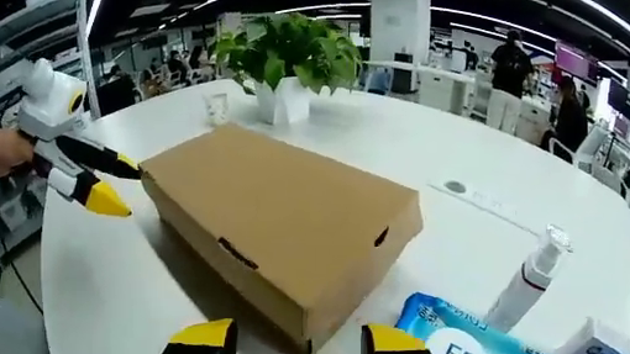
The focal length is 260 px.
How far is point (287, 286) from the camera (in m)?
0.147
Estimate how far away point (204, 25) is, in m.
5.245
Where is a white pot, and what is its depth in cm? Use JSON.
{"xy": [289, 104], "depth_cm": 62.4}
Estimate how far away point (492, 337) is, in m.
0.145
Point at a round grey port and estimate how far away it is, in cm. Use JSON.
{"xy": [456, 186], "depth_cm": 39.8}
